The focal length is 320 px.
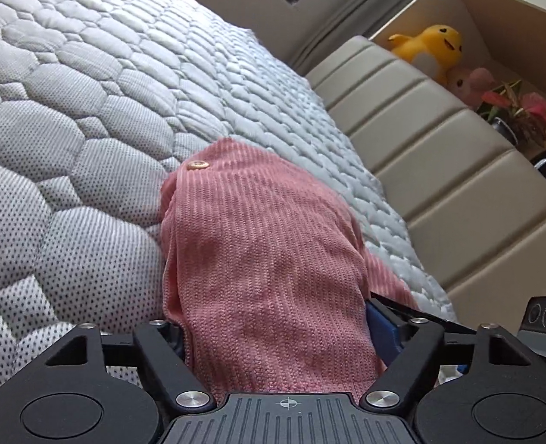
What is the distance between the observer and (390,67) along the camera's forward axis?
0.921 meters

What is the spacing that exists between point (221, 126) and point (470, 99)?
4.157ft

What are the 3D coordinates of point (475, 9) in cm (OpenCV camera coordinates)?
(88.9, -96.2, 99.4)

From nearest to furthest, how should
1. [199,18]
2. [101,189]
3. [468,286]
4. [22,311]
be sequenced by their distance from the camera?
[22,311] < [101,189] < [468,286] < [199,18]

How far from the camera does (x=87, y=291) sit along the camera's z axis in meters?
0.125

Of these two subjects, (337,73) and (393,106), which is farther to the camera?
(337,73)

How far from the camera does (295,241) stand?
150 millimetres

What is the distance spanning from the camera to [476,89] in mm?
1097

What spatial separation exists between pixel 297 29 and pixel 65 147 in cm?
202.4

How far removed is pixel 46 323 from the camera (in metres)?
0.102

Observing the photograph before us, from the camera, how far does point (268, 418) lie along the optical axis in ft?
0.183

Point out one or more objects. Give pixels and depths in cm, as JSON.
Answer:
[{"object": "gold button", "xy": [196, 165], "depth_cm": 18.6}, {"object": "quilted grey mattress", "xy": [49, 124], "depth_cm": 16.4}, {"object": "padded headboard", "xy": [437, 150], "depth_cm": 68.2}, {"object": "plant", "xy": [519, 107], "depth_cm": 69.1}, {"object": "pink ribbed knit garment", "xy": [260, 245], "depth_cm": 14.5}]

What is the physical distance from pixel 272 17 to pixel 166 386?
2104 mm

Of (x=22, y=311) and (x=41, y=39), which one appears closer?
(x=22, y=311)

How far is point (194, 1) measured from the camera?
87.6cm

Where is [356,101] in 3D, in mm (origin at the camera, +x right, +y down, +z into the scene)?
(262, -386, 959)

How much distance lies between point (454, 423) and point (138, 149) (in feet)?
0.768

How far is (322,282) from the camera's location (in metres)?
0.141
